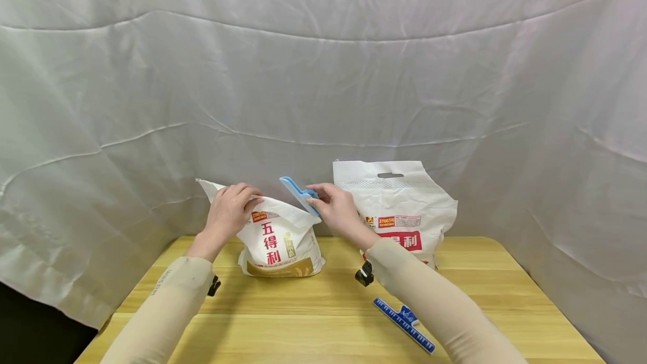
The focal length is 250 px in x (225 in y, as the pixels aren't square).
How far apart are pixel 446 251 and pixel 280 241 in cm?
49.2

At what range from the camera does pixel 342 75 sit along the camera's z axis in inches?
19.07

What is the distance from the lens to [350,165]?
23.65 inches

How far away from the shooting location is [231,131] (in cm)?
56.1

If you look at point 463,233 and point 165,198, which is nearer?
point 165,198

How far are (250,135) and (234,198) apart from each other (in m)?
0.168

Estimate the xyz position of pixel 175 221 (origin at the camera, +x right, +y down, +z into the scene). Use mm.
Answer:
(-432, 126, 735)

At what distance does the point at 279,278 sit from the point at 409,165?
45.2 cm

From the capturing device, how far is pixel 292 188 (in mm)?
525

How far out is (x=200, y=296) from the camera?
1.340 feet

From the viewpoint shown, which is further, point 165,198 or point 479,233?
point 479,233

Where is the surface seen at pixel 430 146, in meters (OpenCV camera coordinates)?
(0.254, -0.092, 0.594)

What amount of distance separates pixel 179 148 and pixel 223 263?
1.170ft

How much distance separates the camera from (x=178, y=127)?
0.567 meters

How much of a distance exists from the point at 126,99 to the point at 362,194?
1.781ft

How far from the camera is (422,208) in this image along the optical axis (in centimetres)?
56.7

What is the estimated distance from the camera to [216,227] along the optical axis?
470mm

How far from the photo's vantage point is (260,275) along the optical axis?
0.639 meters

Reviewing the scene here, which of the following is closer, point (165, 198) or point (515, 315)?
point (515, 315)

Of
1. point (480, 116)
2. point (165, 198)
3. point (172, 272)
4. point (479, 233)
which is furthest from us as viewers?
point (479, 233)

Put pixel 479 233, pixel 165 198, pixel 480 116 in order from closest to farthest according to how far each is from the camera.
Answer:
pixel 480 116 < pixel 165 198 < pixel 479 233

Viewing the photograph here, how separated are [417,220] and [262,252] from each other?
367 millimetres

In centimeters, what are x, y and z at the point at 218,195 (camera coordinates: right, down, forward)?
(-22.0, 3.0, 52.5)
